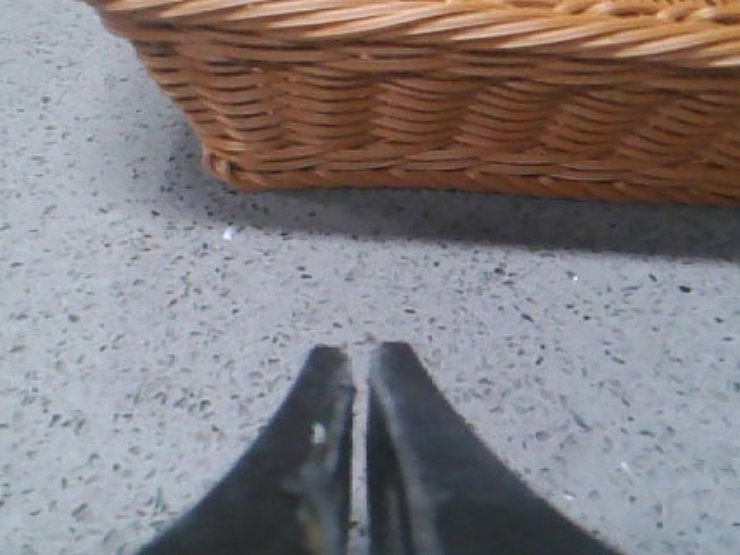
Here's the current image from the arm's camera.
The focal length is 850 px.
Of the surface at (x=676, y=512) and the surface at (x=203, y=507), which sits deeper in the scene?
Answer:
That's the surface at (x=676, y=512).
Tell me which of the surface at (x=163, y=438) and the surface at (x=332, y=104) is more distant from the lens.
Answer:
the surface at (x=332, y=104)
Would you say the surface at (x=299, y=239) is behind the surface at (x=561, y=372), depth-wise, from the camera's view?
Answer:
yes
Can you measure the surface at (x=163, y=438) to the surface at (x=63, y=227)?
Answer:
It's about 3.0 inches.
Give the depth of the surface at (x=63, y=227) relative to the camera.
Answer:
Around 8.6 inches.
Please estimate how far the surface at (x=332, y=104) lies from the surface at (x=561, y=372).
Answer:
3.2 inches
